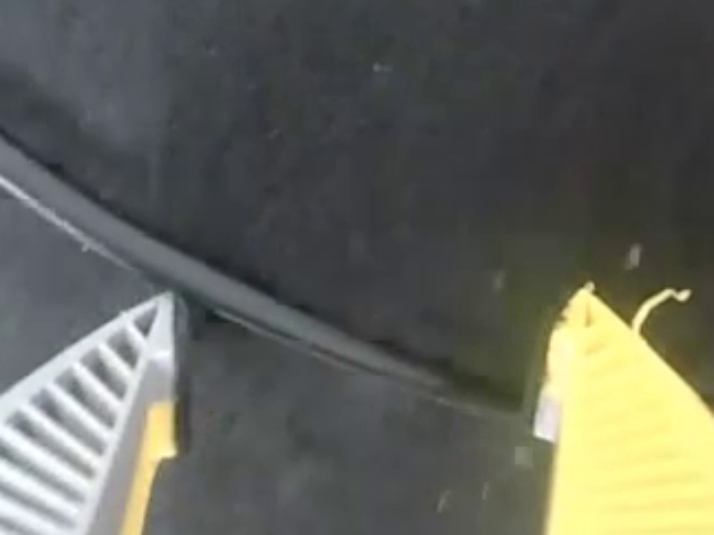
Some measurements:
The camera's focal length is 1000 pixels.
The camera is separated from the spot at (712, 531) by 0.085 metres.
In the real scene, the spot at (268, 376) and the spot at (410, 341) are separated by 0.019 metres, point to point.
The spot at (414, 357) has a depth from the camera of 0.132 metres.
The spot at (516, 91) appears at a camera distance of 0.115 metres.
From where the picture was taken, the spot at (268, 376) is about 0.131 metres away.
The range from the camera to the spot at (646, 463) is 0.094 metres.
The estimated depth of the spot at (233, 308) from the camera is 0.126 metres.
The segment joining the spot at (233, 308) and the spot at (646, 463) has a length of 0.053 metres.
